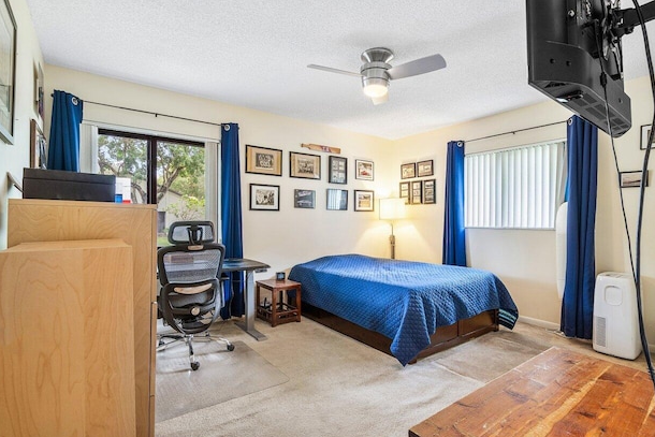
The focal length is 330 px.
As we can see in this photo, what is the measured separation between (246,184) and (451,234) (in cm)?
275

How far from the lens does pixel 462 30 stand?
91.8 inches

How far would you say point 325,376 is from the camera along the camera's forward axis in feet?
8.31

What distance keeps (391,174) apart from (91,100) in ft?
13.3

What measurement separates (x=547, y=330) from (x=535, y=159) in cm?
192

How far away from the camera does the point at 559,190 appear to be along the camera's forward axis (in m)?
3.58

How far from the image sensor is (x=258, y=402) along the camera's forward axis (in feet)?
7.16

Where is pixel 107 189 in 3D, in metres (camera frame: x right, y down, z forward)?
(-1.15, -0.15, 1.74)

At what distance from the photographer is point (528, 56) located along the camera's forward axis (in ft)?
2.37

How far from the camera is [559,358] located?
1392 millimetres

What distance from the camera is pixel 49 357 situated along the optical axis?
97 centimetres

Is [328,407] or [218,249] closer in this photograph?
[328,407]

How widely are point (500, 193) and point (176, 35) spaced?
3.85 m

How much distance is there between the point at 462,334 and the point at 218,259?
7.82 feet

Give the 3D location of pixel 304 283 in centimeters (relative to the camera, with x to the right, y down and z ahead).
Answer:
(-28, 79, 403)

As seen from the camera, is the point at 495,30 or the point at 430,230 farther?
the point at 430,230

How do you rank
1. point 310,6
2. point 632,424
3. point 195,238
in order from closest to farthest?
point 632,424, point 310,6, point 195,238

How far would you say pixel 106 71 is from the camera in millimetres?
3117

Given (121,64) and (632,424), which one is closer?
(632,424)

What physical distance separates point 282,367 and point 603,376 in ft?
6.88

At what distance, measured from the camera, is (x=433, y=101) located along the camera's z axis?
12.1 feet

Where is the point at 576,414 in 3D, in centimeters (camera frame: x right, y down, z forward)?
(75, 59, 99)

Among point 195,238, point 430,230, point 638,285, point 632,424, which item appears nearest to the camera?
point 638,285
